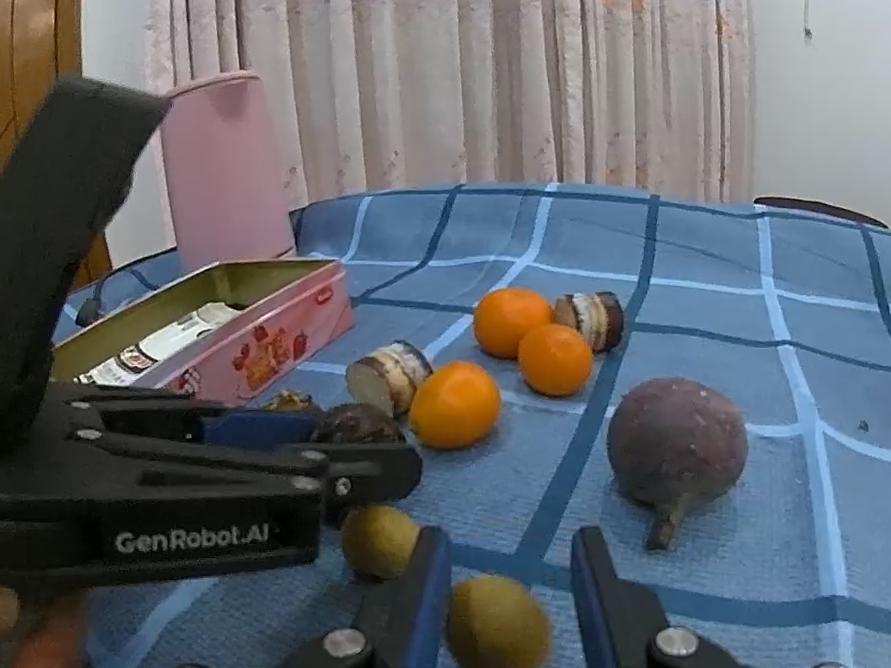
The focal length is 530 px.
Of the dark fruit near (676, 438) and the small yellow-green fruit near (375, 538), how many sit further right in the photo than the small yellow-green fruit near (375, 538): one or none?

one

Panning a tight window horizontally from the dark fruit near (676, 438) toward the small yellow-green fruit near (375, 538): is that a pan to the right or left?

left

